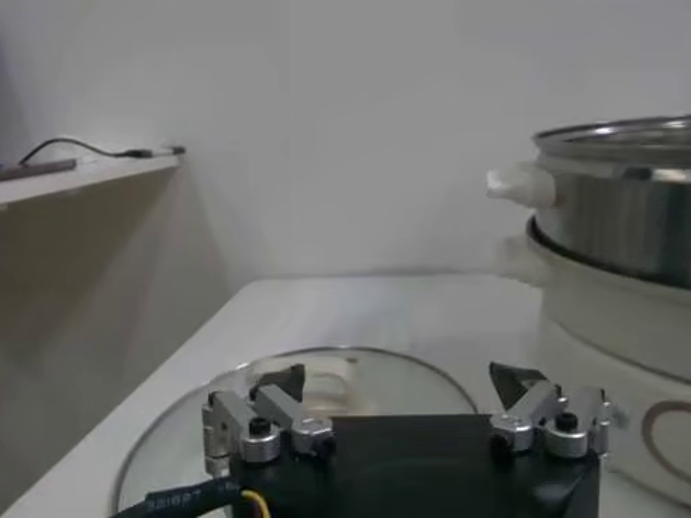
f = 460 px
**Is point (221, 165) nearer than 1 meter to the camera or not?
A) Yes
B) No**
A

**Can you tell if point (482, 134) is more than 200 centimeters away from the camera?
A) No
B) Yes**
A

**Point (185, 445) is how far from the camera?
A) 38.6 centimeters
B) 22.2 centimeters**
A

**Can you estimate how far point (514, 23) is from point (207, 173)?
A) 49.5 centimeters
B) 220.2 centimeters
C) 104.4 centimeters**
A

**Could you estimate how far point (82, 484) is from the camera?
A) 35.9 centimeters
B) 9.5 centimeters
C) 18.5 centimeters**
A

